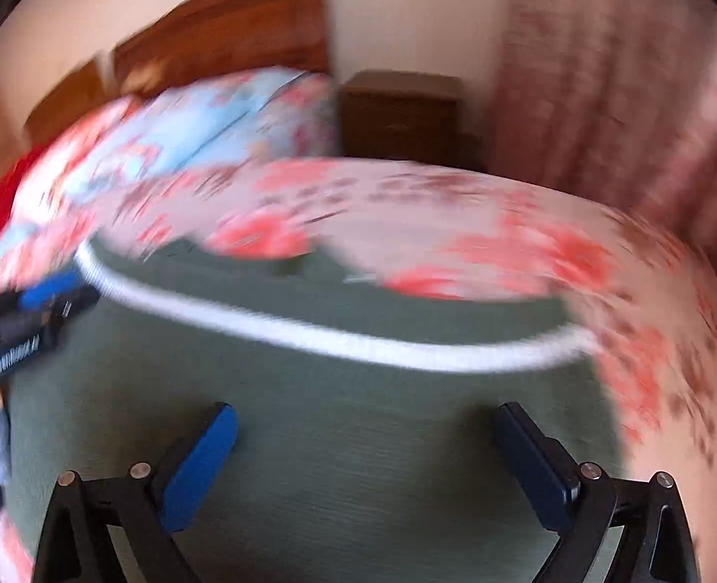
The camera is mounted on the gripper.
How far from the camera would you say the surface at [350, 538] is, in cm?
8.1 cm
Camera-to-surface at [270, 438] range, in cm?
10.5 cm
How far off is the surface at [395, 71] from whoever took this picture, in cm?
119.9 cm
Can you see whether the surface at [534, 306] or the surface at [577, 141] is farther from the camera?
The surface at [577, 141]
Out of the surface at [445, 225] and the surface at [246, 143], which one is the farther away?
The surface at [246, 143]
